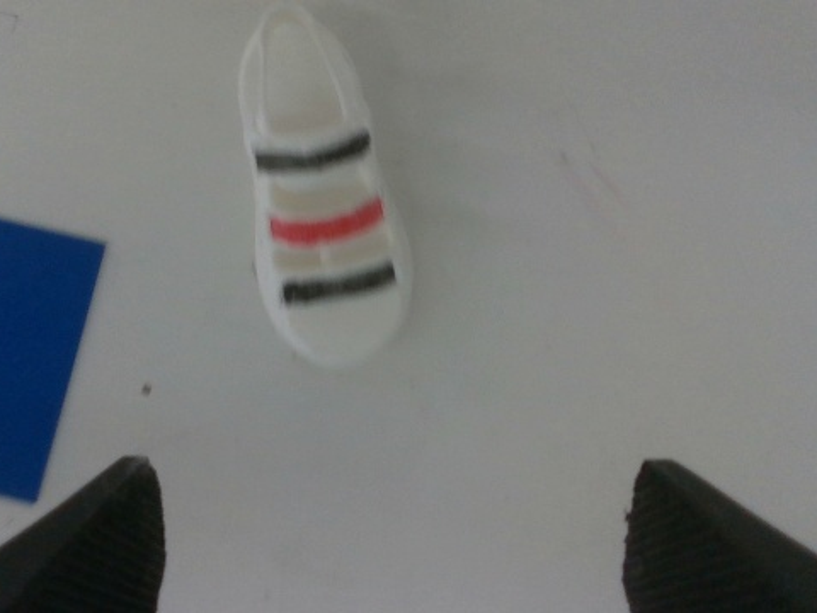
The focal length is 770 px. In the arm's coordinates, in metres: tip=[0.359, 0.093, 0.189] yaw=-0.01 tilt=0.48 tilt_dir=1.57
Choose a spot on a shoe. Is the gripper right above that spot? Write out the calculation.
Shoe: at (331, 254)
Spot straight below the gripper: (376, 444)
Offset right in the picture ≈ -0.018 m
Offset up in the picture ≈ 0.069 m
Picture right, in the arm's axes = (cos(yaw), sin(yaw)) = (cos(-0.01), sin(-0.01)) = (1.000, -0.010)
Picture up, in the arm's axes = (-sin(yaw), cos(yaw)) = (0.010, 1.000)
Move = offset right × picture right + offset up × picture up = -0.018 × (1.000, -0.010) + 0.069 × (0.010, 1.000) = (-0.017, 0.069) m
New position = tip + move = (0.359, 0.093) + (-0.017, 0.069) = (0.342, 0.162) m
Distance to move = √((-0.017)² + 0.069²) = 0.071 m
Lined up (within 0.02 m)? 0.071 ≥ 0.02, so no
